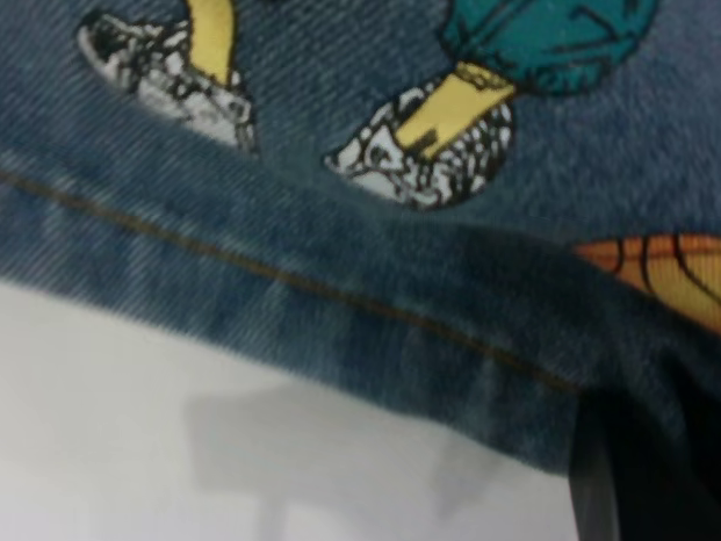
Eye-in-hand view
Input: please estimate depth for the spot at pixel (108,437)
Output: 18.3 cm.
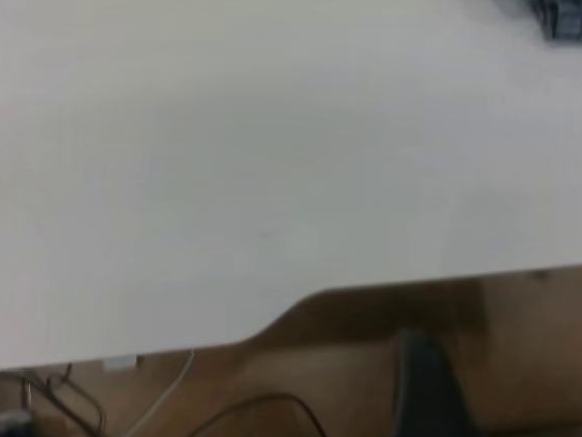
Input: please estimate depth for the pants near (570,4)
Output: 39.9 cm.
